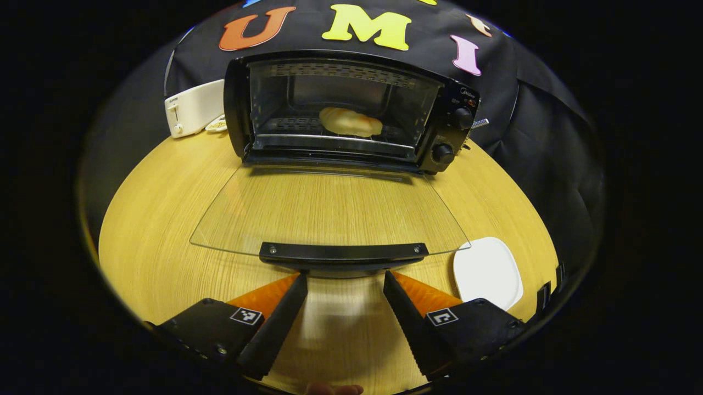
Q1. Which is the more distant of the open oven seen at x=461, y=137 and the white plate seen at x=488, y=272?
[A] the open oven
[B] the white plate
A1. [A]

Q2. which of pixel x=260, y=247 and the food seen at x=351, y=120 does the camera see from farther away
[A] the food seen at x=351, y=120
[B] pixel x=260, y=247
A2. [A]

Q3. What depth would a depth sensor at the camera report for pixel x=326, y=176?
[A] 22.6 cm
[B] 15.1 cm
A3. [A]

Q4. What distance separates pixel x=201, y=219 from the camera?
[A] 9.2 cm
[B] 14.6 cm
A4. [B]

